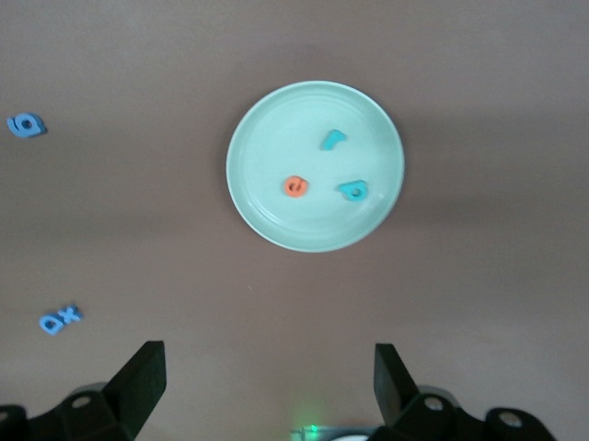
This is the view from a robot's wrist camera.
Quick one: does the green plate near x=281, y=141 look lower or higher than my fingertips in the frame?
Higher.

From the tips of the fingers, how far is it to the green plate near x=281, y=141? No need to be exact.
Approximately 286 millimeters.

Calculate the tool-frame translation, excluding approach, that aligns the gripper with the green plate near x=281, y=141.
Left by 5 millimeters / up by 122 millimeters.

